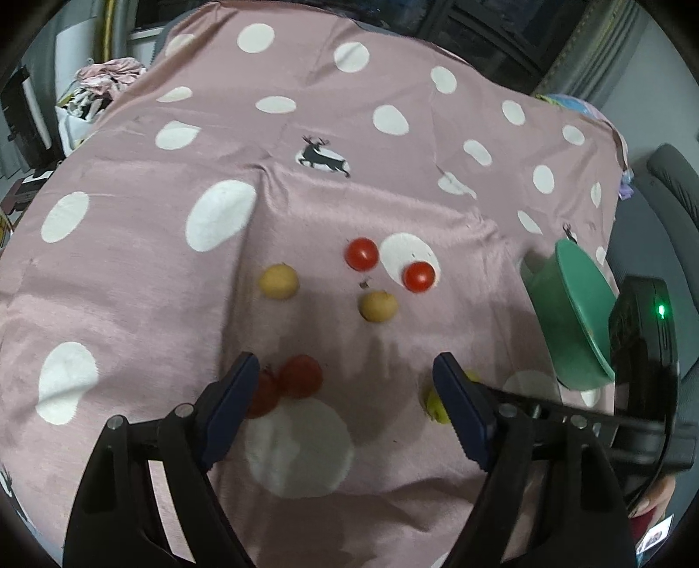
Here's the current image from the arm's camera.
**Turn the image upside down: which of the green fruit at (435, 409) or the yellow fruit at (278, 282) would now appear lower?**
the yellow fruit

**Which way, rightward or leftward in the camera's view, must the yellow fruit at (278, 282) be slid to knock into the green fruit at (435, 409)?**
rightward

**Which vertical rule-of-thirds line is the green bowl at (571, 296) farther from: right or left?**
left

